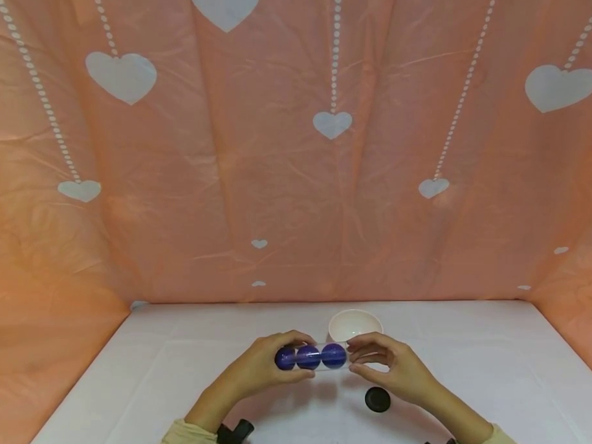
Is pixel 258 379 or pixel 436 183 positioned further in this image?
pixel 436 183

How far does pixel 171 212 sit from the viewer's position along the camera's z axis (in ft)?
1.887

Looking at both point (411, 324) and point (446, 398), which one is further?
point (411, 324)

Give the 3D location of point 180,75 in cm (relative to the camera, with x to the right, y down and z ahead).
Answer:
(-15.6, -22.2, 42.8)

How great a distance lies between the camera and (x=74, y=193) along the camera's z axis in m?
0.546

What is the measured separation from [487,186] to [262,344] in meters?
0.503

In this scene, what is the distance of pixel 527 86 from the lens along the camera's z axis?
1.369 feet

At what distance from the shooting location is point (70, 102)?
463mm

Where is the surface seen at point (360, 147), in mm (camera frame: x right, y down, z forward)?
(106, -136, 489)

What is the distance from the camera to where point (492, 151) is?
493 mm

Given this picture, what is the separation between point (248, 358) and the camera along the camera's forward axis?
48.1cm

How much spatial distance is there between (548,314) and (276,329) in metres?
0.659

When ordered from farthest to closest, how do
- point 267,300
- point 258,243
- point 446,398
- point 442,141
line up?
point 267,300
point 258,243
point 442,141
point 446,398

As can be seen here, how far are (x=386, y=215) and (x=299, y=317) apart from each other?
1.199 ft

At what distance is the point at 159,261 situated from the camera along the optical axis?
666 millimetres

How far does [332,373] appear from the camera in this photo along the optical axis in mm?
592

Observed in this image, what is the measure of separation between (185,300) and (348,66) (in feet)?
2.184

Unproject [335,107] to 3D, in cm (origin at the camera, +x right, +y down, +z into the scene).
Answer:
(5.9, -18.9, 44.7)

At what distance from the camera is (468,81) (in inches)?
17.03

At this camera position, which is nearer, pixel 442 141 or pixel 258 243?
pixel 442 141

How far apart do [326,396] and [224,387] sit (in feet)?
0.678

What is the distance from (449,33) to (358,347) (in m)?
0.549

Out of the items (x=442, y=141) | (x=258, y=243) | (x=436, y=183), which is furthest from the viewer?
(x=258, y=243)
